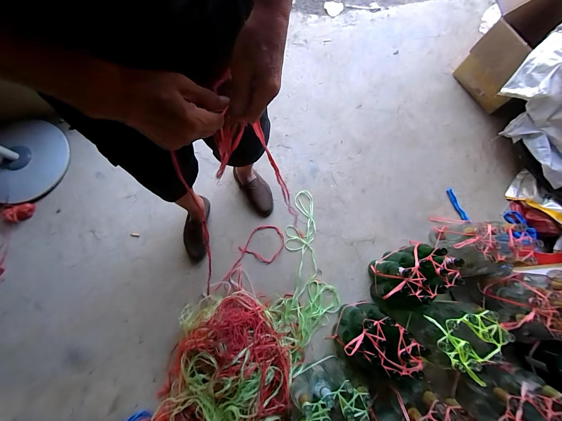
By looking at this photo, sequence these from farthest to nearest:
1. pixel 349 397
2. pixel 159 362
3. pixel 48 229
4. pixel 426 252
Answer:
pixel 48 229
pixel 159 362
pixel 426 252
pixel 349 397

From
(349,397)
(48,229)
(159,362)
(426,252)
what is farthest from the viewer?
(48,229)

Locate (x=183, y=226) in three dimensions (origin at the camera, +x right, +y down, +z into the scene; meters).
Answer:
(-0.442, 0.072, 1.164)

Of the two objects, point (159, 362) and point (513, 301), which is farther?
point (159, 362)

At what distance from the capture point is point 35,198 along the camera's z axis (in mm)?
1235

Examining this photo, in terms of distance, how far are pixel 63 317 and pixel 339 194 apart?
134.7cm

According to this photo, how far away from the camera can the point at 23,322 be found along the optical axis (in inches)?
44.44

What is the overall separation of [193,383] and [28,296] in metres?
0.872

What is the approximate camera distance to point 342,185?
4.013ft

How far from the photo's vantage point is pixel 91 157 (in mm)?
1259

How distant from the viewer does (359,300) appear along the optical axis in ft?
3.676

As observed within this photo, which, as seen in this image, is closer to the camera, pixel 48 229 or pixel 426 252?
pixel 426 252

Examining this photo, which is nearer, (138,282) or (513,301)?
(513,301)

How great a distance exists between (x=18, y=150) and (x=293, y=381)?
5.315ft

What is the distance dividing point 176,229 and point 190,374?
585 mm

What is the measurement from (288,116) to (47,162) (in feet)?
3.948

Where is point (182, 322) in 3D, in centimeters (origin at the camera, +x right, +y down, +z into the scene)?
(-39.6, 45.5, 104.0)

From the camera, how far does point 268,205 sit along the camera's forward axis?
1192 millimetres

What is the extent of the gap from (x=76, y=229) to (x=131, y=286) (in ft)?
1.272

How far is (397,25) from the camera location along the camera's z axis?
4.996 feet

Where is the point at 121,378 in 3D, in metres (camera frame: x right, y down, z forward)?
(-0.654, 0.691, 1.057)

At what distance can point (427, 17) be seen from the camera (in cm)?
157.1

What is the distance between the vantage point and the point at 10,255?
46.52 inches
